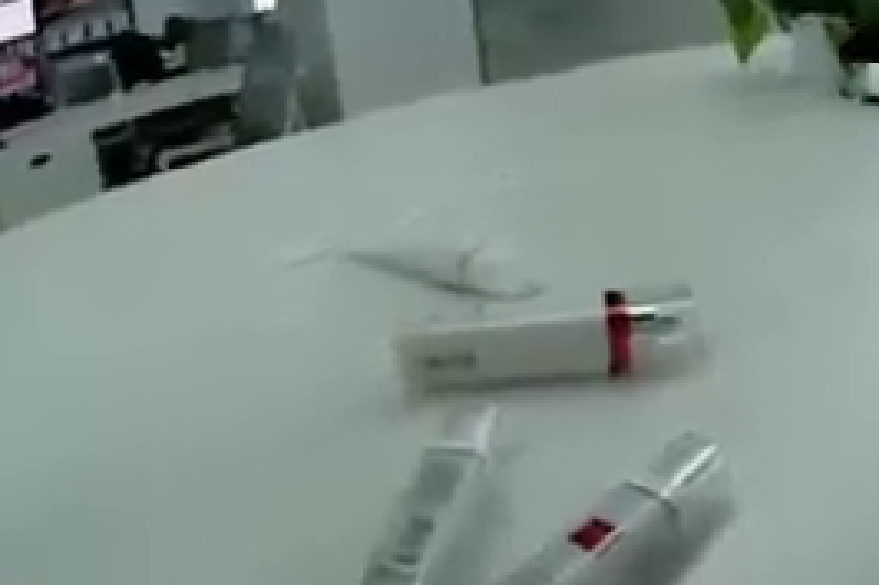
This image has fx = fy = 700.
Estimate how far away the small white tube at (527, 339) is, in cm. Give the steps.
True size ≈ 16.4 cm
Endpoints: (394, 348), (694, 328)
Size in the image = √((694 − 394)² + (348 − 328)²) = 301 px
Depth = focal length × true size / size in the image = 700 × 16.4 / 301 = 38.1 cm
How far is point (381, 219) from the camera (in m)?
0.662
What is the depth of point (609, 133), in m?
0.879
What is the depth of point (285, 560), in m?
0.272
